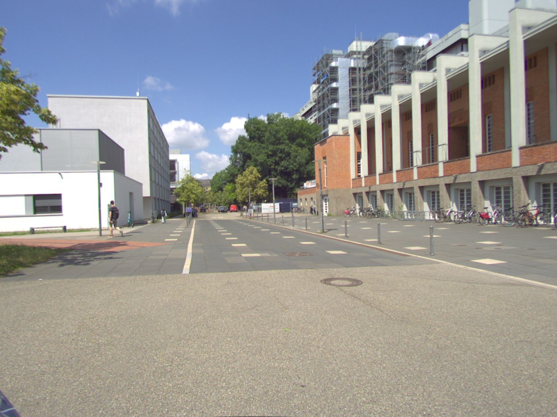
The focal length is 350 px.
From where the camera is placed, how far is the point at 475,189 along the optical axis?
74.7ft

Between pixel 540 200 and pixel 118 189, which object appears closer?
pixel 540 200

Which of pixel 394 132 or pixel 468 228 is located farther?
pixel 394 132

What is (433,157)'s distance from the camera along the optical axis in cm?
3109

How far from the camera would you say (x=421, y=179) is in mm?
27749

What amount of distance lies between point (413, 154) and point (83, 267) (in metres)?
30.6

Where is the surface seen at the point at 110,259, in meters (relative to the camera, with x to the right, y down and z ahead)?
(-4.84, 1.44, 9.67)

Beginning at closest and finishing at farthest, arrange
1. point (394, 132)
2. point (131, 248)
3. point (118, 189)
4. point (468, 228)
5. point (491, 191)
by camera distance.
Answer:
point (131, 248), point (468, 228), point (491, 191), point (118, 189), point (394, 132)

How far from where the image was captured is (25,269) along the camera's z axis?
8119mm

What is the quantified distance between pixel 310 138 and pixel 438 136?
4528cm

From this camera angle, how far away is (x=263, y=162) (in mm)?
65506

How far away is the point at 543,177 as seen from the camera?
62.4ft

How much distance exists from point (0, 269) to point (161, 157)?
5765 centimetres

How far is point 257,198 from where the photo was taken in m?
48.9

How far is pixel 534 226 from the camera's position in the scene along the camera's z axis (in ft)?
58.8

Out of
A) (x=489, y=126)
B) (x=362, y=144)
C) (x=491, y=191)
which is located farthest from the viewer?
(x=362, y=144)

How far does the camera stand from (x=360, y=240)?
15206 millimetres

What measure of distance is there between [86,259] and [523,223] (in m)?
19.2

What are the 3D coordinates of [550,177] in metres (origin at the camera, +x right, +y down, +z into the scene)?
(13.82, -1.57, 18.72)

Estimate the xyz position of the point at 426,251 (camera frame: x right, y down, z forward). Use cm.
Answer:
(455, 130, 1107)

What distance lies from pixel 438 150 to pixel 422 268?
24182mm

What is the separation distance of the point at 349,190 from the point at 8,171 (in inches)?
1281

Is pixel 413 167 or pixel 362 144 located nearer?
pixel 413 167
